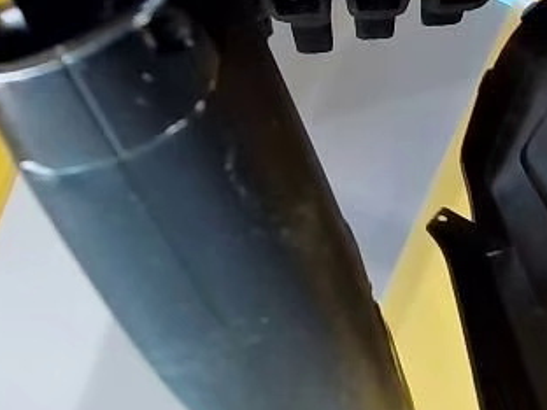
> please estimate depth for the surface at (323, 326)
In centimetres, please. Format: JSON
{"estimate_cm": 6.8}
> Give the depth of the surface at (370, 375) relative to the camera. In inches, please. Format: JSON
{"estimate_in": 3.0}
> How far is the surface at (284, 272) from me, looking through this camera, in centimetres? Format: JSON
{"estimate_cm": 6.2}
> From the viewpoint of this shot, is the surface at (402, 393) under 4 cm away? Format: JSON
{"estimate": false}
